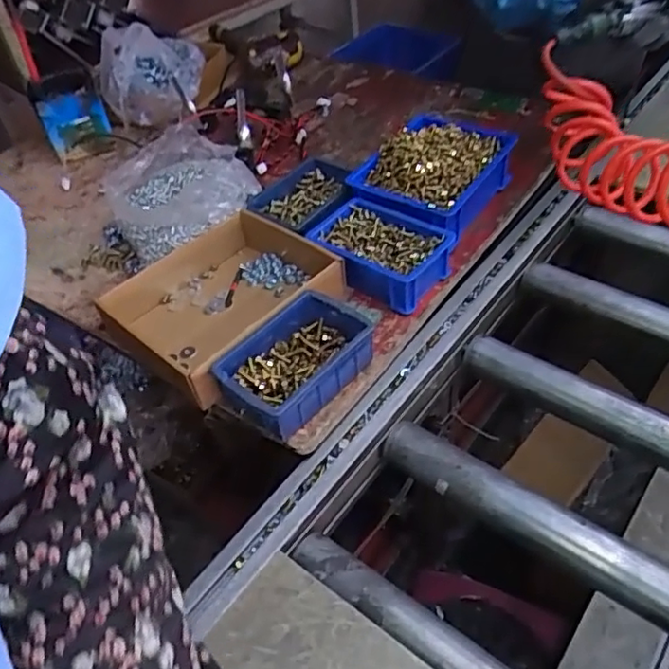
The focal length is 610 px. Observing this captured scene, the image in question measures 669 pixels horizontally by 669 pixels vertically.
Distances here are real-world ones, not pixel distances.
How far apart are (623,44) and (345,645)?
72.2 cm

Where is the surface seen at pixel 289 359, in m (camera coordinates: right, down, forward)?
(-0.046, 0.026, 0.625)

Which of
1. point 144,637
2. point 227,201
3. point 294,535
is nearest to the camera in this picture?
point 144,637

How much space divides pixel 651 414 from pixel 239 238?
1.660ft

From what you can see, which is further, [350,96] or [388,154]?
[350,96]

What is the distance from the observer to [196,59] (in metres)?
1.024

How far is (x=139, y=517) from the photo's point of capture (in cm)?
28.6

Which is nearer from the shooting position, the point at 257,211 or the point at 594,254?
the point at 257,211

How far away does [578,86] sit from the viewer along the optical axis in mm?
632

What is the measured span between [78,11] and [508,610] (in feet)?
7.095

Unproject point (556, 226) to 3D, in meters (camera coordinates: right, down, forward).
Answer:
(0.306, -0.148, 0.839)

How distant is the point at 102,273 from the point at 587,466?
0.801 m

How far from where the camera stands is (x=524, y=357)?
65.8cm

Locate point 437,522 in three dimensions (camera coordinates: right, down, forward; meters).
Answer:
(0.212, 0.389, 1.261)

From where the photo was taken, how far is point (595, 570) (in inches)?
20.52

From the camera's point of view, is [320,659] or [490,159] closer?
[320,659]

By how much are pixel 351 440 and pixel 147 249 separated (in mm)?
347

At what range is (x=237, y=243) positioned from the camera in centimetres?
77.3

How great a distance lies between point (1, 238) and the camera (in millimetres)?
232

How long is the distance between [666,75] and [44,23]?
6.180ft

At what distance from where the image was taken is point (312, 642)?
1.555 feet

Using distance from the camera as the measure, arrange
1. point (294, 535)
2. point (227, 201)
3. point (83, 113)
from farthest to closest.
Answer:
point (83, 113) > point (227, 201) > point (294, 535)

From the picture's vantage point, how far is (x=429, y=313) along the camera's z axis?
68.8cm
